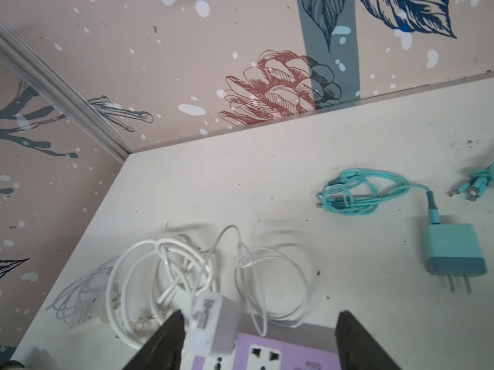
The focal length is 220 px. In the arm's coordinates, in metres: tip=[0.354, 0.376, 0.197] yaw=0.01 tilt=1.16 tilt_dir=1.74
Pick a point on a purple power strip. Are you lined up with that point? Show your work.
Purple power strip: pixel (309, 367)
Where the gripper would land if it went straight down: (317, 356)
Gap right in the image: about -0.007 m
Gap up in the image: about -0.008 m
Image right, in the arm's axes = (cos(yaw), sin(yaw)) = (cos(0.01), sin(0.01)) = (1.000, 0.010)
Image up, in the arm's axes = (-sin(yaw), cos(yaw)) = (-0.010, 1.000)
Move = gap right * image right + gap up * image up = -0.007 * (1.000, 0.010) + (-0.008) * (-0.010, 1.000) = (-0.007, -0.008) m
New position = tip + move = (0.354, 0.376) + (-0.007, -0.008) = (0.347, 0.368) m
Length of the move = sqrt((-0.007)^2 + (-0.008)^2) = 0.011 m
Lined up (within 0.02 m)? 0.011 < 0.02, so yes
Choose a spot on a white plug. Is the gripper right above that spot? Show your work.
White plug: pixel (210, 339)
Where the gripper would land if it went straight down: (317, 356)
Gap right in the image: about -0.085 m
Gap up in the image: about 0.009 m
Image right, in the arm's axes = (cos(yaw), sin(yaw)) = (cos(0.01), sin(0.01)) = (1.000, 0.010)
Image up, in the arm's axes = (-sin(yaw), cos(yaw)) = (-0.010, 1.000)
Move = gap right * image right + gap up * image up = -0.085 * (1.000, 0.010) + 0.009 * (-0.010, 1.000) = (-0.085, 0.008) m
New position = tip + move = (0.354, 0.376) + (-0.085, 0.008) = (0.269, 0.384) m
Length of the move = sqrt((-0.085)^2 + 0.008^2) = 0.085 m
Lined up (within 0.02 m)? 0.085 >= 0.02, so no
